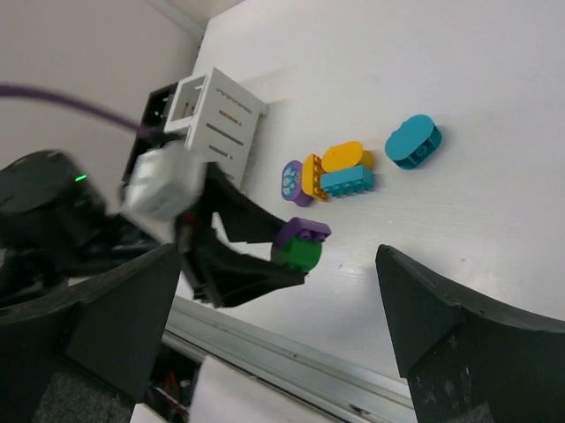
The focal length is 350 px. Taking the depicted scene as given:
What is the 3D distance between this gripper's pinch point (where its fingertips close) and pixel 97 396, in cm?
8.1

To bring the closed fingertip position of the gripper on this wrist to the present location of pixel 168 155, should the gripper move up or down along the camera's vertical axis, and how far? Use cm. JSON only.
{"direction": "up", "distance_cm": 5.3}

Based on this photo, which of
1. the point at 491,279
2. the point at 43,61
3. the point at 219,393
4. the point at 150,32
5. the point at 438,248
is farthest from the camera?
the point at 150,32

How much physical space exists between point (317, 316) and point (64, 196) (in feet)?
1.052

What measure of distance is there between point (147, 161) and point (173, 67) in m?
0.809

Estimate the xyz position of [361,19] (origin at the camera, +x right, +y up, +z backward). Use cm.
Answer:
(11.4, 30.3, -54.9)

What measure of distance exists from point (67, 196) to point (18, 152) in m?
0.601

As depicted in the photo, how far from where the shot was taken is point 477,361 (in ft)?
0.226

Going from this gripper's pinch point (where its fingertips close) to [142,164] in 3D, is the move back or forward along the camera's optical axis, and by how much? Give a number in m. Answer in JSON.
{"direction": "forward", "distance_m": 0.068}

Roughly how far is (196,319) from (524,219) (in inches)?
20.04

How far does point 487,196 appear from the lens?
0.354 m

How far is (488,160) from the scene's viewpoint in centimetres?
36.4

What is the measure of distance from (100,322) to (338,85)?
1.698 ft

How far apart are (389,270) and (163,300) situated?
0.086 meters

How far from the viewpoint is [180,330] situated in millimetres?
624

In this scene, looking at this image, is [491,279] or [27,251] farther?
[491,279]

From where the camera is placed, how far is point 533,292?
30.7 cm

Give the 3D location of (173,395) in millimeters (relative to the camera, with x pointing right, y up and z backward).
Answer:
(-193, -309, -569)

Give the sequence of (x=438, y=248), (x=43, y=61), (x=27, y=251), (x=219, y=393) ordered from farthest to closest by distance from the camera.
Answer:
(x=43, y=61)
(x=219, y=393)
(x=438, y=248)
(x=27, y=251)

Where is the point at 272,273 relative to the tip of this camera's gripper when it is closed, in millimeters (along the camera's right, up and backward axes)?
(-9, -37, -150)

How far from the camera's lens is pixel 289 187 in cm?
49.9

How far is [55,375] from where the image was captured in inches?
2.84

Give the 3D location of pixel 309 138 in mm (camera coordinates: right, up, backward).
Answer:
(30, 111, -546)

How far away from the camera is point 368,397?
14.89 inches

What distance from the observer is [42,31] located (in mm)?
706

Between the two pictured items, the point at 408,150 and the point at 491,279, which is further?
the point at 408,150

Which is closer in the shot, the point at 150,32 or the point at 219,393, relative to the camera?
the point at 219,393
